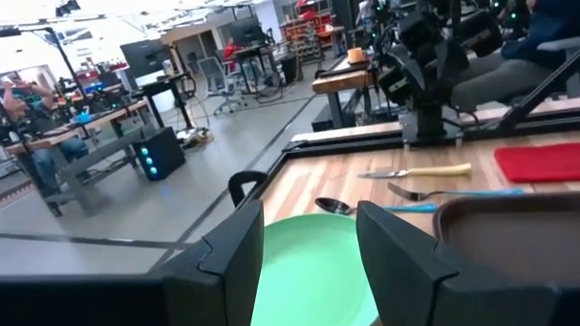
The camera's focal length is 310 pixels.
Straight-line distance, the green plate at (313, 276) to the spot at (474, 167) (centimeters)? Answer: 38.1 cm.
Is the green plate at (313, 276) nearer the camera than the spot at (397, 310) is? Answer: No.
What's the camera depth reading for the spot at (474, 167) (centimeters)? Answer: 58.7 cm.
